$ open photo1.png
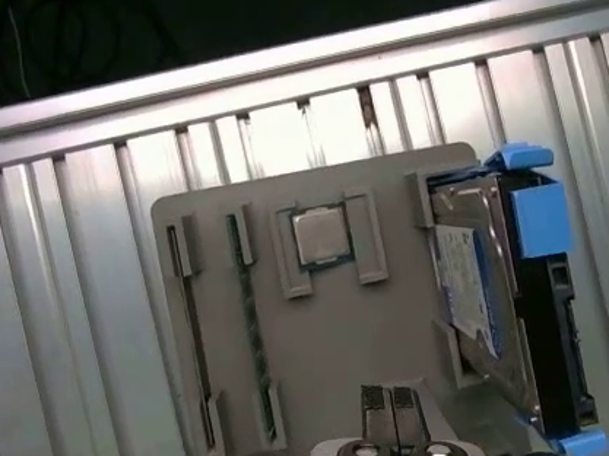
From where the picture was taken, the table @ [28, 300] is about 38.1cm away.
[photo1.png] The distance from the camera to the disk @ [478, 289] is 26.5cm.
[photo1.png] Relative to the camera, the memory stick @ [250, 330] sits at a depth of 34.7cm.
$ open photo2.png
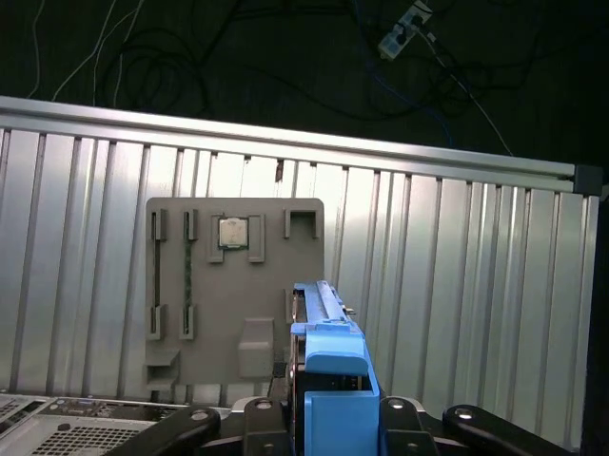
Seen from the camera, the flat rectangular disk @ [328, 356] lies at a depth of 10.9cm.
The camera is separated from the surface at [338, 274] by 45.7cm.
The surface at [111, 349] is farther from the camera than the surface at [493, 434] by 34.0cm.
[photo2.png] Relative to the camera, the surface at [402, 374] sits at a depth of 46.0cm.
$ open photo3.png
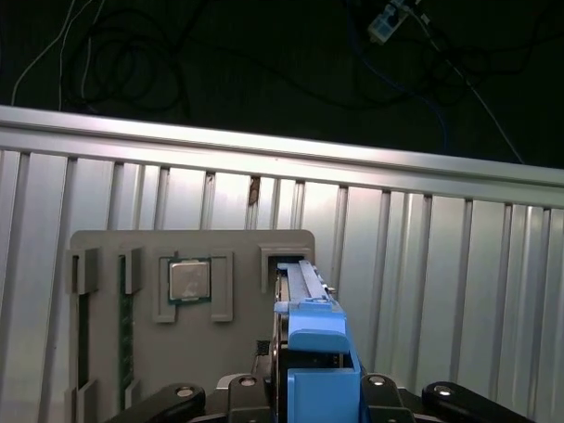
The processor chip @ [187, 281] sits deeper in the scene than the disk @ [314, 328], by 19.0cm.
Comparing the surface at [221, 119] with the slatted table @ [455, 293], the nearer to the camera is the slatted table @ [455, 293].
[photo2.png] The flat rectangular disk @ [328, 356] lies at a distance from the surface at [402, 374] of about 39.4cm.
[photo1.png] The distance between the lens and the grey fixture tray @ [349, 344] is 36.7cm.
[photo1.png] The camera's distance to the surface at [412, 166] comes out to 36.2cm.
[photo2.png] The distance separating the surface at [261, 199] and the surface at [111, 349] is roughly 24.8cm.
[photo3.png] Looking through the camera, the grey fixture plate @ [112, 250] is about 30.7cm away.
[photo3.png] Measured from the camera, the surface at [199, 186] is 32.4cm away.
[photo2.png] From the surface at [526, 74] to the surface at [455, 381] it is 130.7cm.
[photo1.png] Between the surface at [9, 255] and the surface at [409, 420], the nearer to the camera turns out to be the surface at [409, 420].
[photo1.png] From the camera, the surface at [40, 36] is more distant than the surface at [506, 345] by 96.9cm.
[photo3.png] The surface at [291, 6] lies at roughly 116.2cm from the camera.
